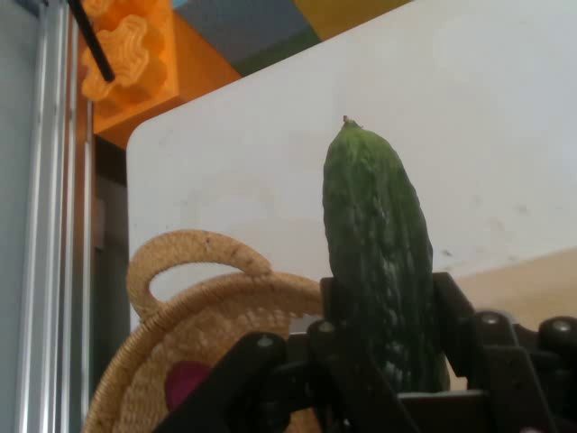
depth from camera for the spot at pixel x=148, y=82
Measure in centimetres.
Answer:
Around 72.4cm.
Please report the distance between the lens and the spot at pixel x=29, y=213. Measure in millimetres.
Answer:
Roughly 648mm.
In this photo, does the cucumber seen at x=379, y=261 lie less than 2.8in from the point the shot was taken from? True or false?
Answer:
False
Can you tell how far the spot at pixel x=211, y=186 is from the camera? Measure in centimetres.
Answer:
I'd say 53.6cm.
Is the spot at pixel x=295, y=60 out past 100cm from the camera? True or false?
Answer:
False
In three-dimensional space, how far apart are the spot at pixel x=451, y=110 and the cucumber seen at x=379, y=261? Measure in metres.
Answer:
About 0.321m apart.
